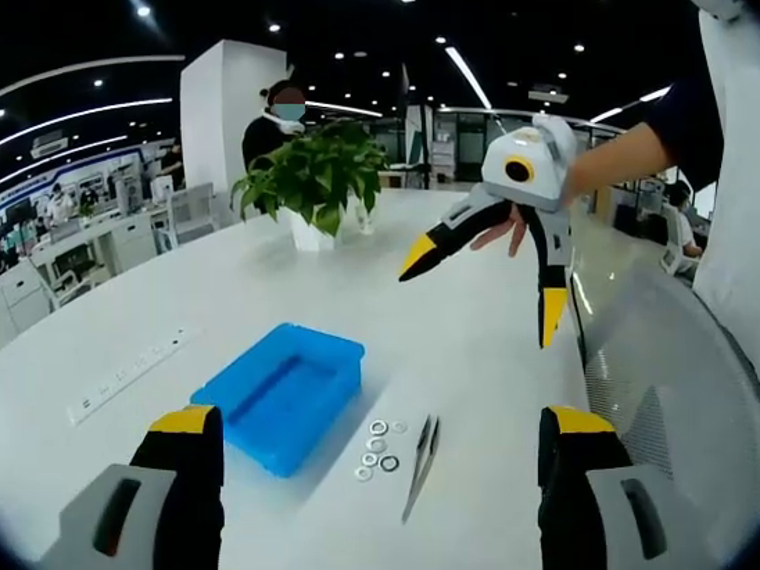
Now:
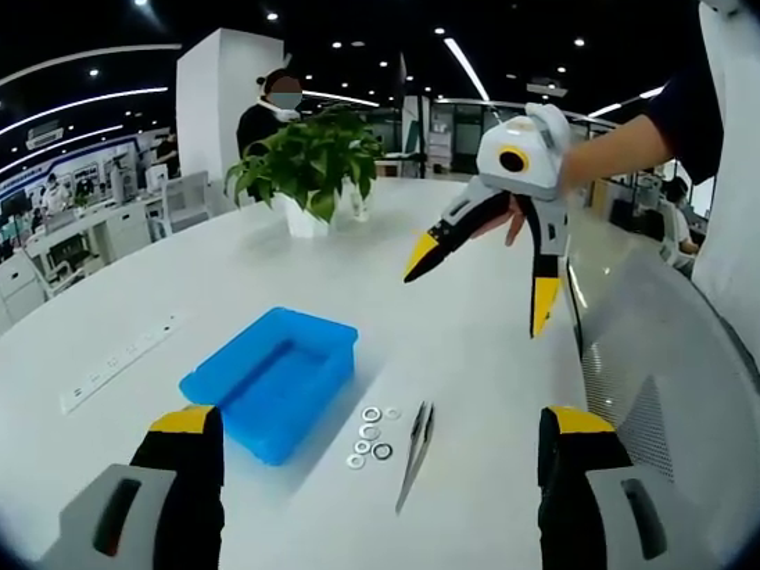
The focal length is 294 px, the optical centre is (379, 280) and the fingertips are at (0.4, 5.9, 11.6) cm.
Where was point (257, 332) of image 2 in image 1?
[265, 347]
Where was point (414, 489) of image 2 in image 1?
[420, 499]
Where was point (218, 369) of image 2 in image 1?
[227, 384]
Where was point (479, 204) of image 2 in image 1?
[480, 211]
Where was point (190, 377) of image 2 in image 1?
[200, 393]
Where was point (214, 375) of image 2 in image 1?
[223, 390]
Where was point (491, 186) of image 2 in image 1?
[494, 195]
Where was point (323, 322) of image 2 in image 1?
[331, 338]
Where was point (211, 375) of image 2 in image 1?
[220, 390]
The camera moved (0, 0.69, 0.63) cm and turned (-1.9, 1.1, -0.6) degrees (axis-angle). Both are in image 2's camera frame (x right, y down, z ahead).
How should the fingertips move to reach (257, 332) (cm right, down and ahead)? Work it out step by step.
In image 1: (265, 347)
Lens distortion: small
Corrected for the turn = (265, 347) rotated by (1.9, -1.1, 0.6) degrees = (259, 336)
Shift in y = 336 − 332 = 4 px, too small to triangulate
Estimated depth ≈ 32.3 cm
Right of the camera ≈ -14.4 cm
Down from the camera ≈ 6.2 cm
Offset = (right, down, depth) − fingertips = (-14.4, 6.2, 32.3) − (0.4, 5.9, 11.6) = (-14.8, 0.3, 20.7) cm
Between the fingers? no
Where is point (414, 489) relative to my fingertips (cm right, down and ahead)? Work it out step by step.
In image 1: (420, 499)
Lens distortion: too large to triangulate
Estimated depth ≈ 19.4 cm
Right of the camera ≈ 2.9 cm
Down from the camera ≈ 17.1 cm
Offset = (right, down, depth) − fingertips = (2.9, 17.1, 19.4) − (0.4, 5.9, 11.6) = (2.5, 11.2, 7.8) cm
Between the fingers? no
